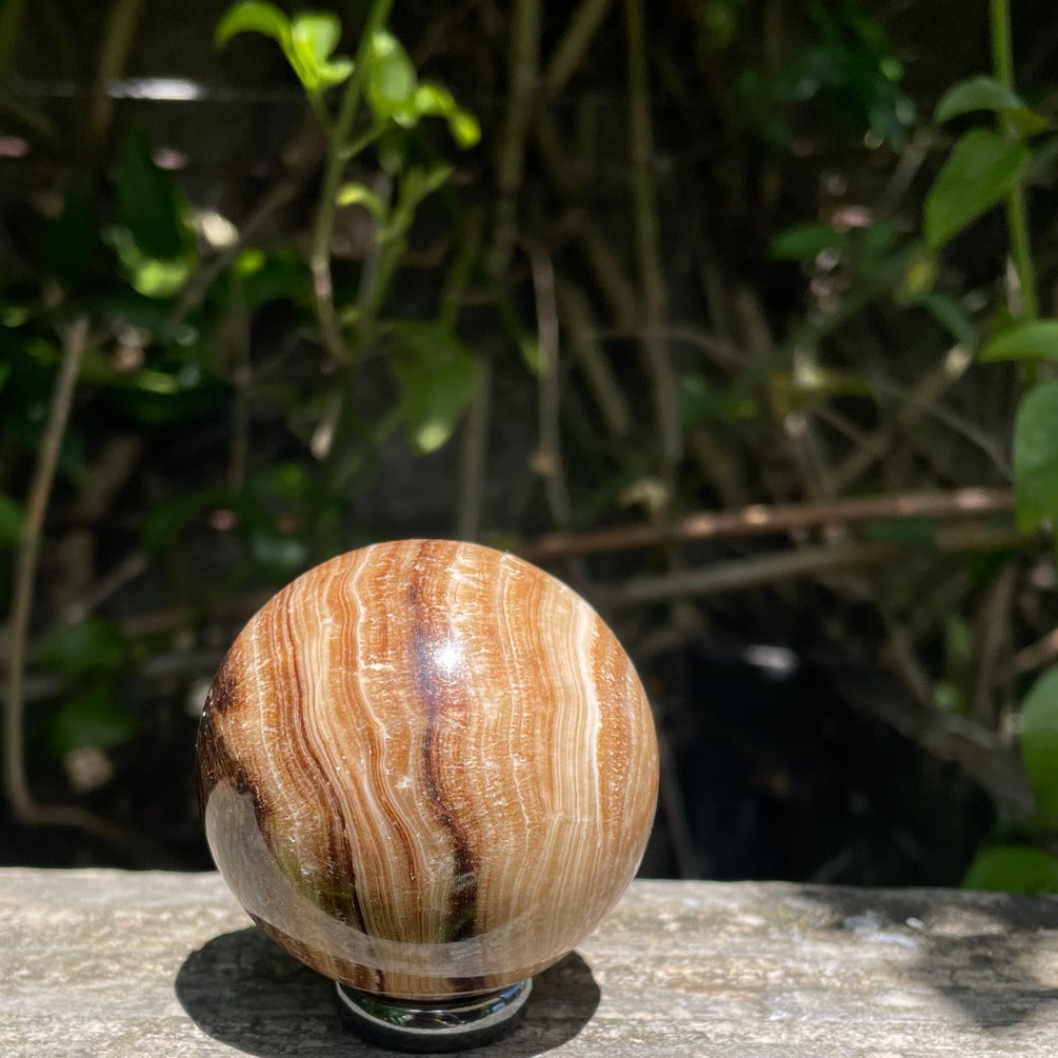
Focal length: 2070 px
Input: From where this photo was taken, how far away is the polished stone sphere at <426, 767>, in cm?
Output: About 31.2 centimetres.
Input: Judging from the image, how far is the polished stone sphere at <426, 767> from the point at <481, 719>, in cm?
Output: About 1.1 centimetres.
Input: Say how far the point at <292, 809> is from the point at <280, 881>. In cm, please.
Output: About 1.3 centimetres.
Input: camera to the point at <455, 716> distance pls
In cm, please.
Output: About 31.3 centimetres.
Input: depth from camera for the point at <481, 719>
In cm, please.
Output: About 31.4 centimetres.
